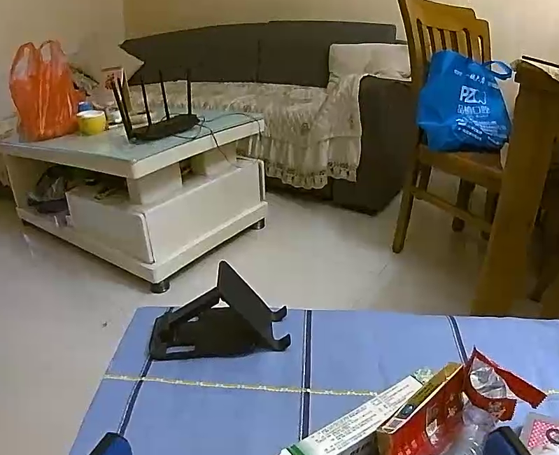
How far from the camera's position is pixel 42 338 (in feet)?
3.79

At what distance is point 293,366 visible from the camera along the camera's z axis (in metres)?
0.40

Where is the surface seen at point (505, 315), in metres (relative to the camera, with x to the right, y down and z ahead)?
(0.558, 0.198, 0.939)

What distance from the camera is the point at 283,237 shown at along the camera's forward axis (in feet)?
5.33

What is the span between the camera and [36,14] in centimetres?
266.1

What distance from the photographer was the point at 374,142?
64.90 inches

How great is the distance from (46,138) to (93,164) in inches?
19.55

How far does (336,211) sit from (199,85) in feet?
4.49

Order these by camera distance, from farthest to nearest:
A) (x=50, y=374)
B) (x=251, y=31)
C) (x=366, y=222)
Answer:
(x=251, y=31), (x=366, y=222), (x=50, y=374)

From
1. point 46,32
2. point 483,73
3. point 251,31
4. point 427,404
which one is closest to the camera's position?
point 427,404

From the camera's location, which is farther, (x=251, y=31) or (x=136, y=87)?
(x=136, y=87)

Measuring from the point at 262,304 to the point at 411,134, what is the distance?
1.05 metres

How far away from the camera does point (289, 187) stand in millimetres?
1971

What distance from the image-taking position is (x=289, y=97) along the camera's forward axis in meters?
2.02

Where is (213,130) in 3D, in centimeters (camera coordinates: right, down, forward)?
(-21.5, -32.2, 137.9)

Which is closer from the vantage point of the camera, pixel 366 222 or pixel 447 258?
pixel 447 258

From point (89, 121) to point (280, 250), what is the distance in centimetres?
87.7

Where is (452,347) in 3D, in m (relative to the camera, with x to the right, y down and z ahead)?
(0.183, 0.122, 0.415)

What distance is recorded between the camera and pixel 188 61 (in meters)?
2.82

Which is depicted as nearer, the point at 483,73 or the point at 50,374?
the point at 50,374

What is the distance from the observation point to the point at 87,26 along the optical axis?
10.068 feet

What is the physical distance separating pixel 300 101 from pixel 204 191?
0.74m

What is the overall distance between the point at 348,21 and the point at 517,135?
73.93 inches
